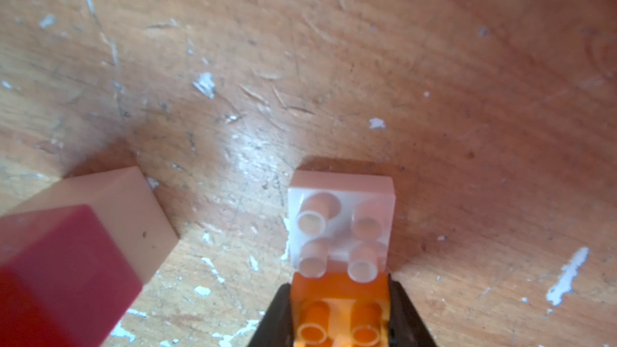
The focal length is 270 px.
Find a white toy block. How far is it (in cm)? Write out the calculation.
Location: (341, 206)
Edges: (337, 263), (343, 174)
Apparent span = sqrt((343 - 337)^2 + (263 - 174)^2) = 89 px
Physical span: about 2.7 cm
Distance = focal length * physical span / apparent span = 270 * 2.7 / 89 = 8.2 cm
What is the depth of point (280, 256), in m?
0.10
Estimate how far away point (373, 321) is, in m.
0.08
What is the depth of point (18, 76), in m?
0.08
